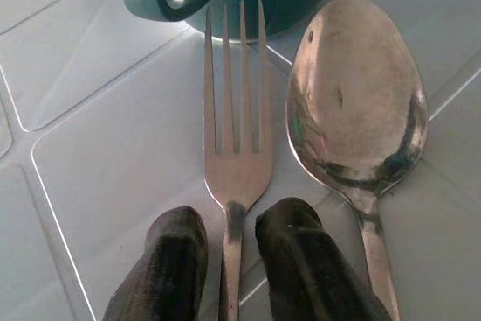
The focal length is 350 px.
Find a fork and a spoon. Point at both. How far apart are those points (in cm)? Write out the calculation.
Fork: at (238, 176), depth ≈ 11.4 cm
Spoon: at (358, 100), depth ≈ 11.0 cm
Difference in the image plane ≈ 4.4 cm
Depth difference = 11.4 − 11.0 = 0.4 cm
Total distance = √(difference in the image plane² + depth difference²) = √(4.4² + 0.4²) = 4.4 cm
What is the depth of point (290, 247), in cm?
7.3
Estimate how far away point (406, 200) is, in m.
0.104
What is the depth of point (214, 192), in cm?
11.2
